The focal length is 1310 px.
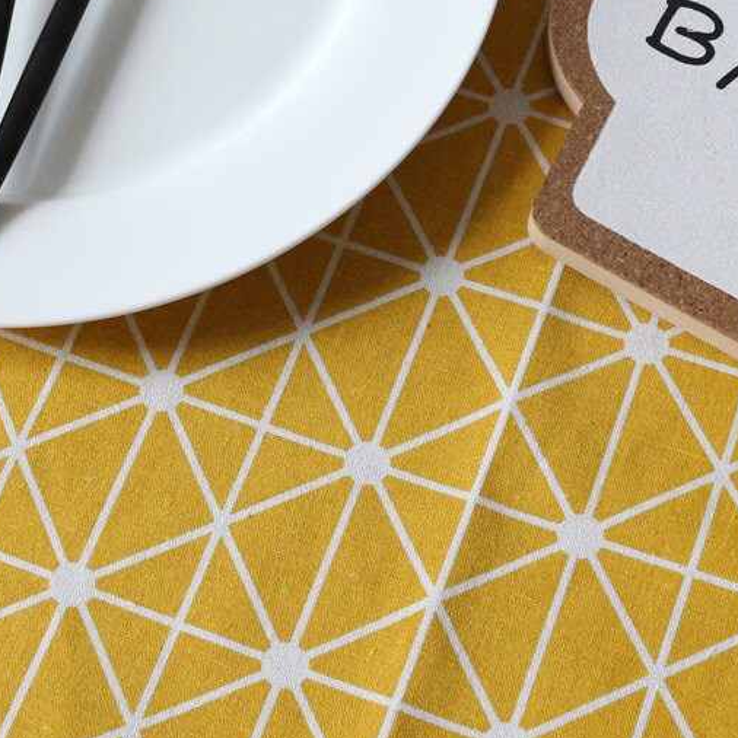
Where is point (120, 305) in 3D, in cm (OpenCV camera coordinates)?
(-9, -2, 49)

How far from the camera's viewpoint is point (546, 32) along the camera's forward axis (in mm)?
559

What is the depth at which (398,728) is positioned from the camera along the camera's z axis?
0.49 metres

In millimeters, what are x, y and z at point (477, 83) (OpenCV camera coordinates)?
(48, -126, 570)

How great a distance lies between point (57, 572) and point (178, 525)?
0.05 metres

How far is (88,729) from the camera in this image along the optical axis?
488 mm

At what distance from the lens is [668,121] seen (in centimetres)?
52

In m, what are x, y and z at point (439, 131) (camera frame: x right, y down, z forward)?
(0.03, -0.10, 0.57)

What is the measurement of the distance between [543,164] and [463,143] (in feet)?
0.12

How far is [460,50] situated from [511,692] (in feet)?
0.82

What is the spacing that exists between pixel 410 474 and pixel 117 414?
0.39 ft

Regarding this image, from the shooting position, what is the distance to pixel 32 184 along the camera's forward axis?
1.72 ft

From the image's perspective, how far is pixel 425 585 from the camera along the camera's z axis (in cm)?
50

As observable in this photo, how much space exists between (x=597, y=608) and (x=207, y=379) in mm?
177

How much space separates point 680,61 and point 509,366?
14cm

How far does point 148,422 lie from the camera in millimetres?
527

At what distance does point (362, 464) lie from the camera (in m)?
0.52

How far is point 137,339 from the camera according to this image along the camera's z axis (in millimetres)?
540
